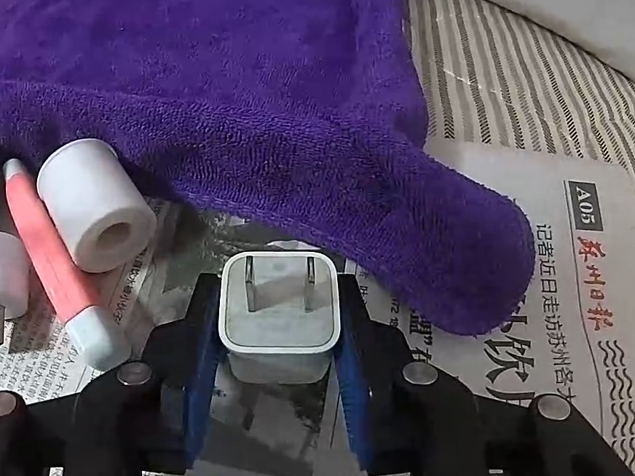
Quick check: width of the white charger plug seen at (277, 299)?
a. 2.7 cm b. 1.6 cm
a
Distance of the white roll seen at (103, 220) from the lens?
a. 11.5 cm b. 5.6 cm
a
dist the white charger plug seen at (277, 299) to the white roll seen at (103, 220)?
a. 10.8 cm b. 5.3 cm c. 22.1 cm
b
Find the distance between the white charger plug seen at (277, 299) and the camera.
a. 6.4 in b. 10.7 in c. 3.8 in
c
